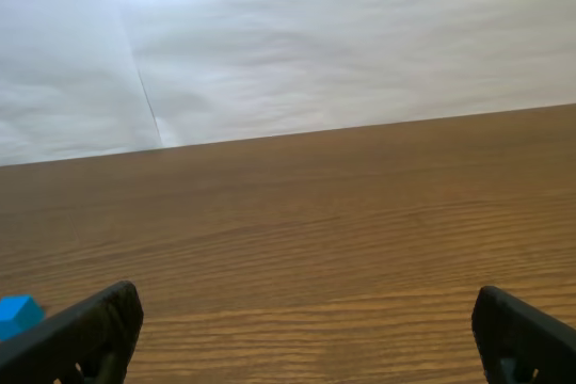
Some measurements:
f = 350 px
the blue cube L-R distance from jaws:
left by 0.254 m
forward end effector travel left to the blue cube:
0.137 m
